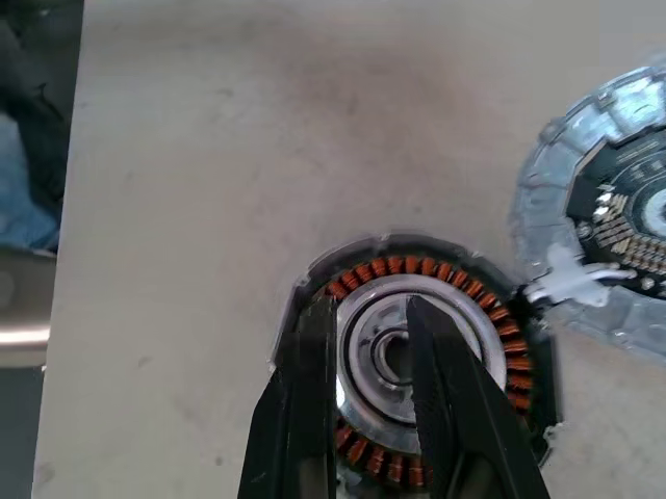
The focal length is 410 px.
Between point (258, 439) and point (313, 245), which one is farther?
point (313, 245)

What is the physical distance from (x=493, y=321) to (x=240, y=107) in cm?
16.6

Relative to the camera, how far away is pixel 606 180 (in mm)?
128

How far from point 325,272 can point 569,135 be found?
0.094 meters

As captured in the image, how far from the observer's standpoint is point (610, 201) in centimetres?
12.7

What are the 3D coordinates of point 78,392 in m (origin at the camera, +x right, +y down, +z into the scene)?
(-0.084, 0.049, 0.134)

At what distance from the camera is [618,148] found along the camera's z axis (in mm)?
127

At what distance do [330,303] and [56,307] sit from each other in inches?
4.61

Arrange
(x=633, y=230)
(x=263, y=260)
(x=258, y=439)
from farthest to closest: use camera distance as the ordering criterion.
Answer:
(x=263, y=260)
(x=633, y=230)
(x=258, y=439)

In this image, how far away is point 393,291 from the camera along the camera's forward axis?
133 mm

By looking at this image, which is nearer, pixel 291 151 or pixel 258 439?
pixel 258 439

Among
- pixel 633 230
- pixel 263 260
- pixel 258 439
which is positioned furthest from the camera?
pixel 263 260

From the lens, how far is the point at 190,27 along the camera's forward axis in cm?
25.8

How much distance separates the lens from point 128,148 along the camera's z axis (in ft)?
0.652

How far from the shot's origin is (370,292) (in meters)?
0.132

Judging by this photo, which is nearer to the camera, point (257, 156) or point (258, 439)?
point (258, 439)

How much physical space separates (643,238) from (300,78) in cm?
18.4

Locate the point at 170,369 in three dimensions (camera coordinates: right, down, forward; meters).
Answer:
(-0.055, 0.043, 0.140)

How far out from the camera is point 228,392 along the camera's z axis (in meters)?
0.136

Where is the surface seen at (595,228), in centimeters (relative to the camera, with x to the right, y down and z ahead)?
(8.5, -0.6, 12.8)

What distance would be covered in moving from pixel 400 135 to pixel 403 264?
0.096 meters

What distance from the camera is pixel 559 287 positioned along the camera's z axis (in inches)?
4.96

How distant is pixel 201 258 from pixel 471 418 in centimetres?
12.8
